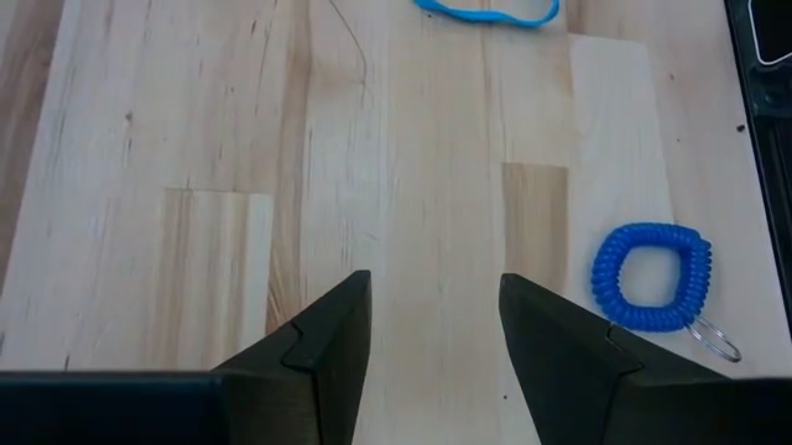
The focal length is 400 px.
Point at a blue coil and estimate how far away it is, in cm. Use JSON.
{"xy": [666, 319], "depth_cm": 16.2}
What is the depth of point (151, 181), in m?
0.15
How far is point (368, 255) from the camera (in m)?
0.16
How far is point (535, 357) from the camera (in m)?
0.08
